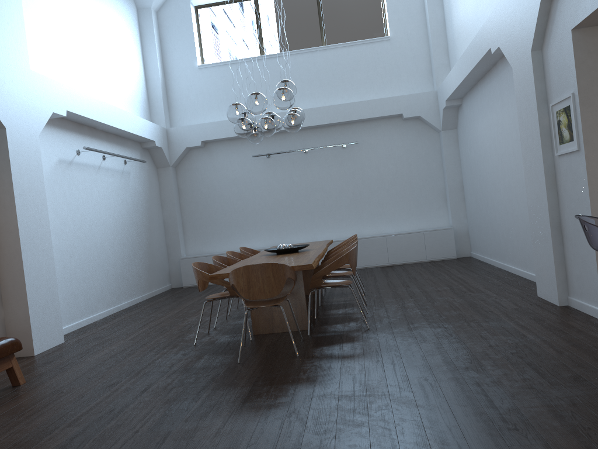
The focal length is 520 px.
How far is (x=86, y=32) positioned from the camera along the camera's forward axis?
8477 mm

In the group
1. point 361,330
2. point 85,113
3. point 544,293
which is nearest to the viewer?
point 361,330

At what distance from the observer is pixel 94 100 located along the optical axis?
7.85m

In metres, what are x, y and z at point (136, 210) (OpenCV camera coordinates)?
(-3.02, -0.26, 9.66)

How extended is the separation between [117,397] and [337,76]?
8441 mm

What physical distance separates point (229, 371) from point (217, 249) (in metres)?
7.03

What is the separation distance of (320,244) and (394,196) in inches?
147

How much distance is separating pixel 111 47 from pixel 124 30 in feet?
2.81

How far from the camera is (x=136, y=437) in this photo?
308 centimetres

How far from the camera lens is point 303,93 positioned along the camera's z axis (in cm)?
1086

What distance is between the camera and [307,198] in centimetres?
1091

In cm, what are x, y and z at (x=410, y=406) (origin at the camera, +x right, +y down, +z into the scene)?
(66, 108, 306)

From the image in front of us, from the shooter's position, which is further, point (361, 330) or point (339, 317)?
point (339, 317)

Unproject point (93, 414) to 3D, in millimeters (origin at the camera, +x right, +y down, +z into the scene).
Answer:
(-1421, 1313, 3576)

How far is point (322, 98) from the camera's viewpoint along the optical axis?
35.5ft

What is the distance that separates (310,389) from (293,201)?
755 centimetres

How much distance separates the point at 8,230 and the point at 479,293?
552cm

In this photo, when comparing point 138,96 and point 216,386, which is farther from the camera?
point 138,96

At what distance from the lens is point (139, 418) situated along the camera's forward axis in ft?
11.2

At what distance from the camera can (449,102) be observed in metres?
9.57

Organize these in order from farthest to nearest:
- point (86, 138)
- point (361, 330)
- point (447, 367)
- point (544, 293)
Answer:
point (86, 138) > point (544, 293) > point (361, 330) > point (447, 367)

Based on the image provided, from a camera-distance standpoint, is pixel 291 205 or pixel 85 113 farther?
pixel 291 205

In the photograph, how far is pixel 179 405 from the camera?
356 cm
